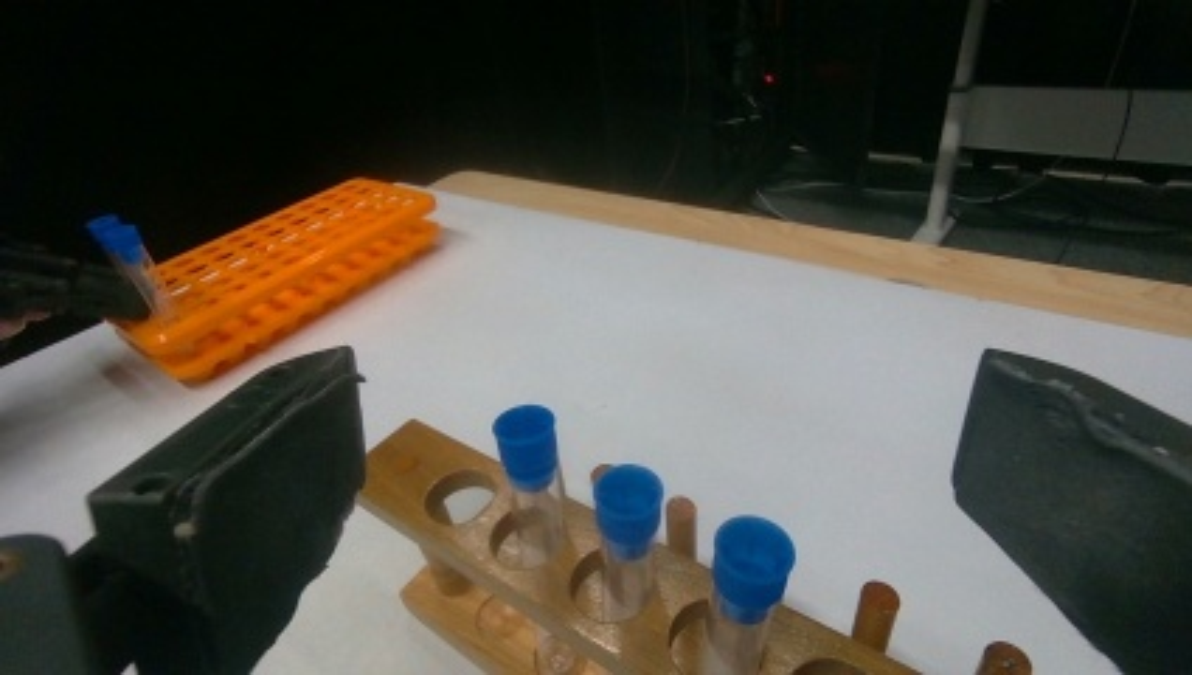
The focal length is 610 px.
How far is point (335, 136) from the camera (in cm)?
125.6
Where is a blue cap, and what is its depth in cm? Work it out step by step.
Pixel: (628, 485)
Endpoints: (628, 465), (628, 558)
Apparent span = 558 - 465 = 93 px
Real span ≈ 2.1 cm
Depth = focal length * real span / apparent span = 610 * 2.1 / 93 = 13.8 cm
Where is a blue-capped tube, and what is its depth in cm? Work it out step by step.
Pixel: (754, 547)
Endpoints: (714, 593), (781, 601)
Apparent span = sqrt((781 - 714)^2 + (601 - 593)^2) = 67 px
Real span ≈ 1.4 cm
Depth = focal length * real span / apparent span = 610 * 1.4 / 67 = 12.7 cm
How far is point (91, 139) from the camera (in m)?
0.884
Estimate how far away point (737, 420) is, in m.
0.324
